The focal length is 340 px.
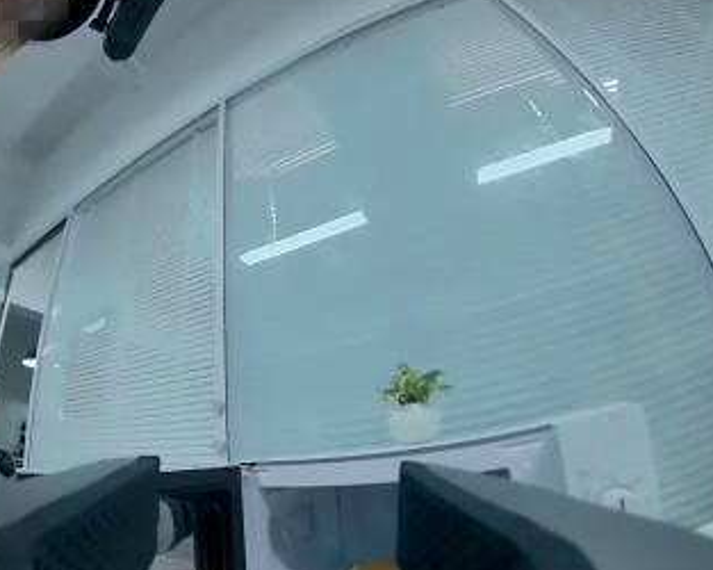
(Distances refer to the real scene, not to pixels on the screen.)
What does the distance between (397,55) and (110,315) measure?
52.39 inches

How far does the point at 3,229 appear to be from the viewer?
1.65m

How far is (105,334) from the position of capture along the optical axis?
997mm

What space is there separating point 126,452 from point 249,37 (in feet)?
5.92

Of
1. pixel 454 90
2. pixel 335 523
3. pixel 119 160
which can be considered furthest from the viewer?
pixel 119 160

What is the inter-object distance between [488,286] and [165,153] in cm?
135.7

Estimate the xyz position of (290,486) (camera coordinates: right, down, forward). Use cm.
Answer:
(-6.7, 23.4, 35.8)

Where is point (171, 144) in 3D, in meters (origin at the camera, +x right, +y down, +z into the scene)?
(-0.774, -0.626, 1.285)

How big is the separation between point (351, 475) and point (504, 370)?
391mm

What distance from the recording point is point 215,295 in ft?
2.90

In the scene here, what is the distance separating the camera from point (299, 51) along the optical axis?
118.5 cm

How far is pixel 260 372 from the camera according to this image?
758 mm

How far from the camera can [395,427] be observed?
1.262 ft

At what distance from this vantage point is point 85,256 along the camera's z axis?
123.6 cm

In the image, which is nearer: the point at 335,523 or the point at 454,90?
the point at 335,523

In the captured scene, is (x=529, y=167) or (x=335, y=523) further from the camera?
(x=529, y=167)

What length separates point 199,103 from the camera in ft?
4.26

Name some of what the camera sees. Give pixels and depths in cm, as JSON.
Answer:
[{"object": "oven", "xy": [320, 536], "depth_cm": 50.6}]
